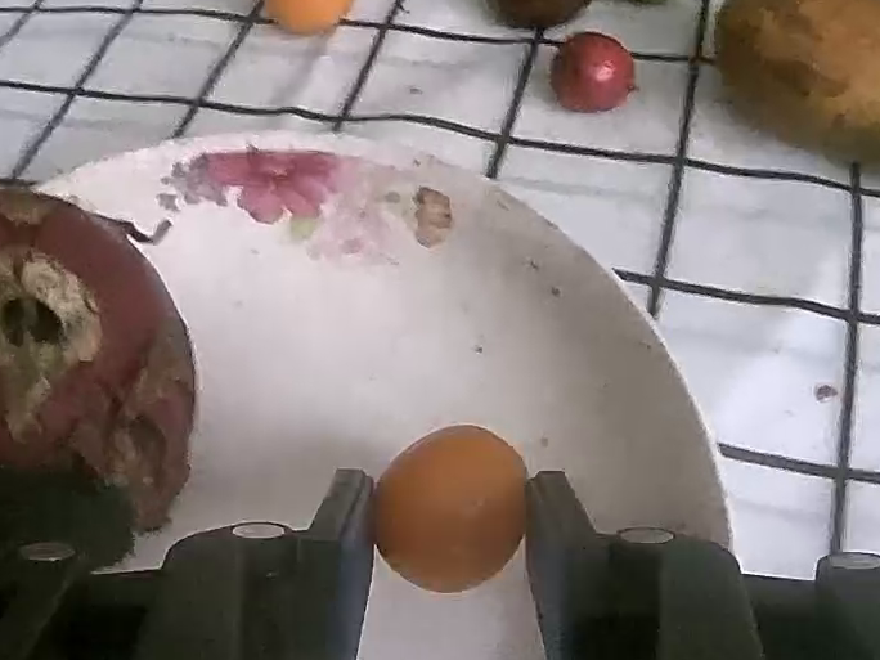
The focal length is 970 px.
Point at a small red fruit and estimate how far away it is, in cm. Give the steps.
Location: (593, 71)
Opposite edges: (551, 72), (634, 72)
Apparent span = 634 - 551 = 83 px
Real span ≈ 2.2 cm
Distance from the camera = focal length * real span / apparent span = 970 * 2.2 / 83 = 25.7 cm
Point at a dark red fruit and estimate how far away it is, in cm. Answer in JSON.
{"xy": [0, 327], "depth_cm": 14.1}
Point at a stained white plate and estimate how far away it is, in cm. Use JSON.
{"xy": [366, 297], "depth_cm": 21.5}
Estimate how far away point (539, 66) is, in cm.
27.0
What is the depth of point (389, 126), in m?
0.26
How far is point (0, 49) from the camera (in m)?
0.31
